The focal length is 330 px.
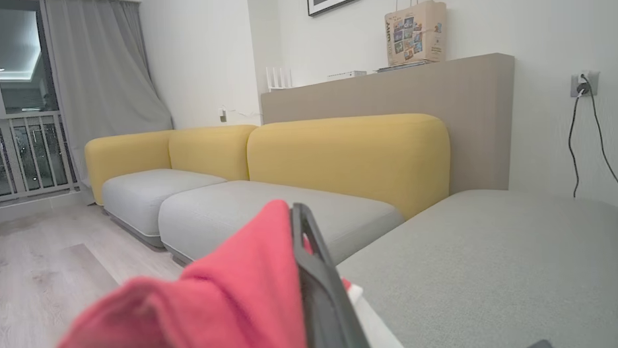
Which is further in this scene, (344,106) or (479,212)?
(344,106)

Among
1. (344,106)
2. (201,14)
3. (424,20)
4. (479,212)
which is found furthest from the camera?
(201,14)

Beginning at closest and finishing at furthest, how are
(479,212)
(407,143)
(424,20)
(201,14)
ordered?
1. (479,212)
2. (407,143)
3. (424,20)
4. (201,14)

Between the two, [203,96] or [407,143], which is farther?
[203,96]

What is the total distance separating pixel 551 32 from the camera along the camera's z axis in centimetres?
129.9

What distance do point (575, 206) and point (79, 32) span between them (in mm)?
3955

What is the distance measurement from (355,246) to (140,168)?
2.312 meters

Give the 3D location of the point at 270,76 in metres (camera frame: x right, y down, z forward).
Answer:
(-0.287, -0.716, 2.366)

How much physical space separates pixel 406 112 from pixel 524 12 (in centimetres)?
62.1

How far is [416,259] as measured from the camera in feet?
2.460

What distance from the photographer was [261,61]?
2333 mm

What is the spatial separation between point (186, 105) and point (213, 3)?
1.025m

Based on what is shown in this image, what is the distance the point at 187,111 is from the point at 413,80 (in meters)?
2.360

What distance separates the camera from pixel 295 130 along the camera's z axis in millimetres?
1745

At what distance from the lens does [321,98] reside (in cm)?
188.2

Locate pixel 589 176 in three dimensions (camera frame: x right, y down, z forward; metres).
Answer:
(1.105, 0.010, 1.277)

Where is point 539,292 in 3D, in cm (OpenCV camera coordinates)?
(41.8, 21.5, 59.1)

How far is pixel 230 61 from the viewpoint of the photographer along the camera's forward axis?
2.499m

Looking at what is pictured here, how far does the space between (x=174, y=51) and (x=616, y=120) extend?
3264 millimetres

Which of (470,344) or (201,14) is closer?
(470,344)

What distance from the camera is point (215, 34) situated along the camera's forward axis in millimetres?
2574

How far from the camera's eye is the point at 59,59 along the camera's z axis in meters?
2.911

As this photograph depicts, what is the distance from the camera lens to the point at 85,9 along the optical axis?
3.037 meters
